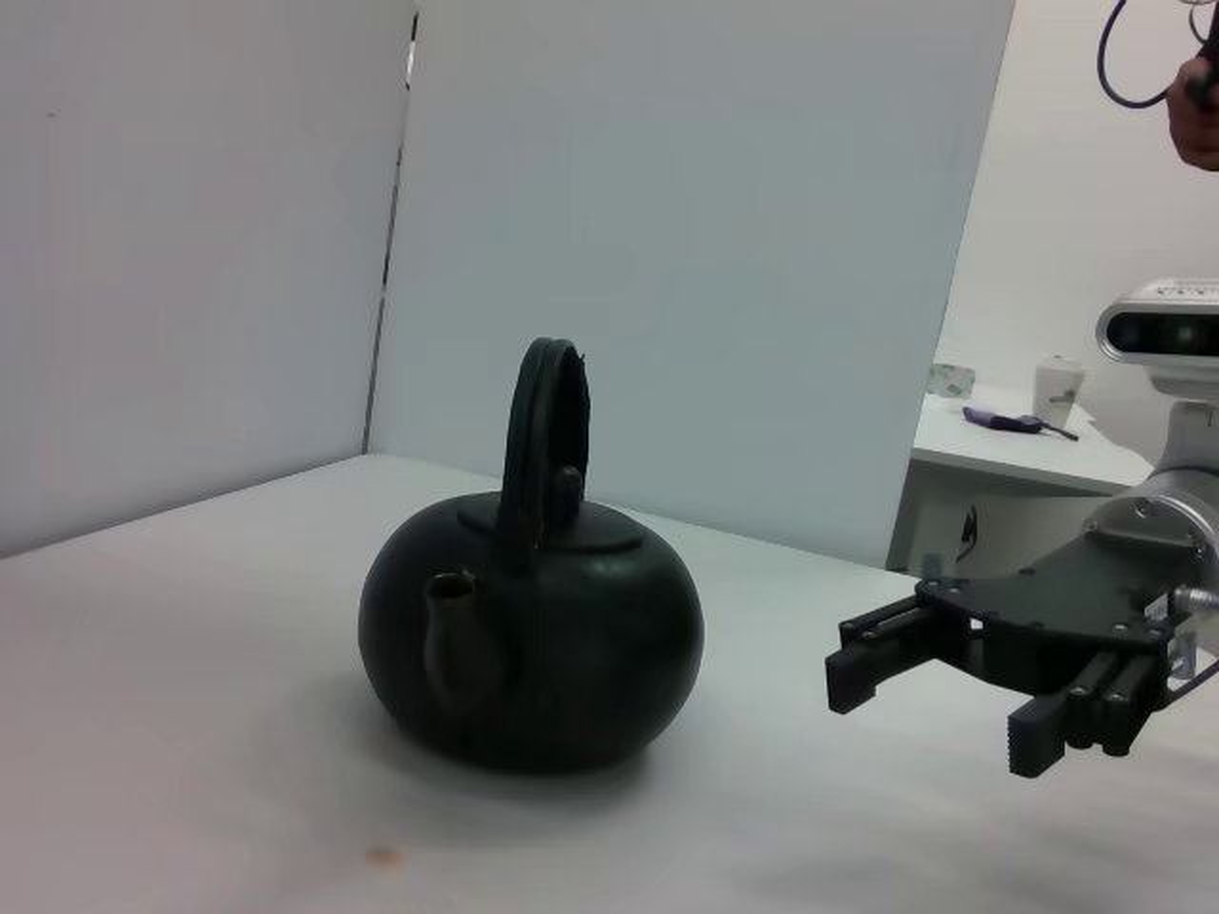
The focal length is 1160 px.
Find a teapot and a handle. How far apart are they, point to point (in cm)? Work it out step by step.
Teapot: at (530, 619), depth ≈ 40.0 cm
Handle: at (547, 427), depth ≈ 41.2 cm
Offset in the image plane ≈ 6.7 cm
Depth offset = 41.2 - 40.0 = 1.2 cm
Straight-line distance = sqrt(offset in the image plane^2 + depth offset^2) = sqrt(6.7^2 + 1.2^2) = 6.8 cm
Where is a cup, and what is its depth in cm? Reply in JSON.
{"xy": [1059, 376], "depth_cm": 167.9}
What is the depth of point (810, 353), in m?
0.80
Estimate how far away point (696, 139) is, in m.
0.79
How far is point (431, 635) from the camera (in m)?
0.37
